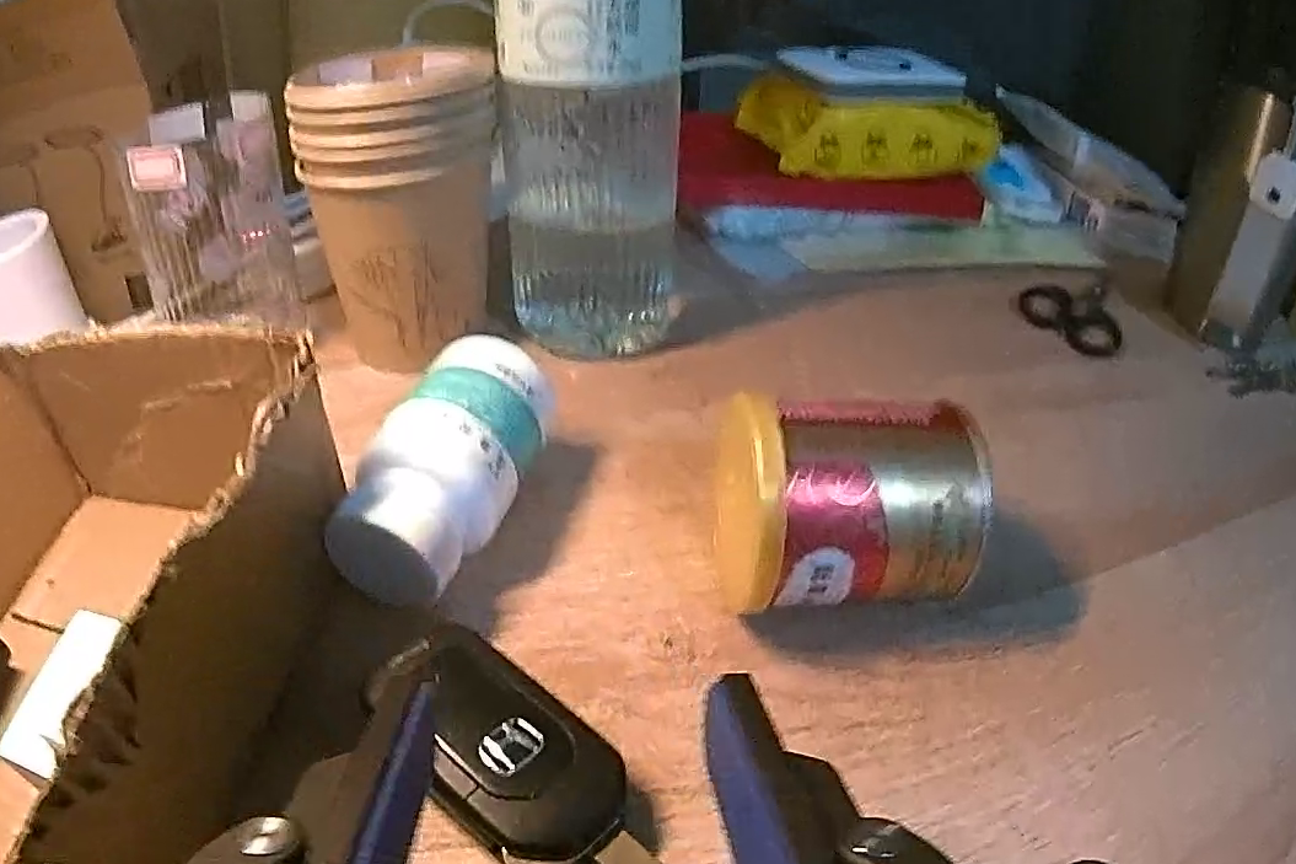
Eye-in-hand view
The longest visible dimension of the pill bottle @ (440, 475) is 8.2 cm.
The pill bottle @ (440, 475) has a width of 3.9 cm.
From where the picture was taken, the pill bottle @ (440, 475) is about 18.6 cm away.
